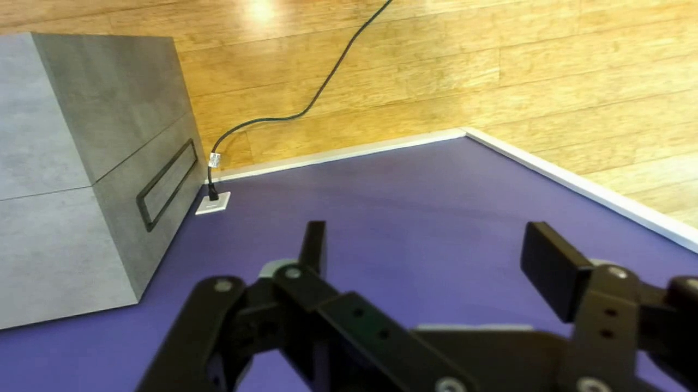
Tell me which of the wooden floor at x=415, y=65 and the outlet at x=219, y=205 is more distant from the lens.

The wooden floor

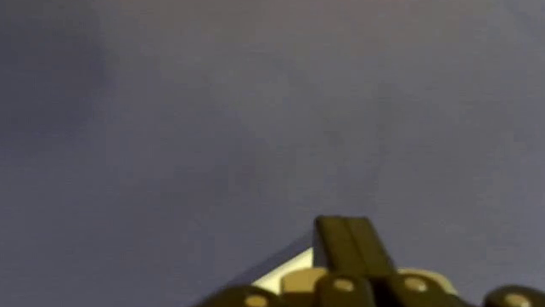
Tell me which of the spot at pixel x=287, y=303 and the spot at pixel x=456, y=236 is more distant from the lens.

The spot at pixel x=456, y=236

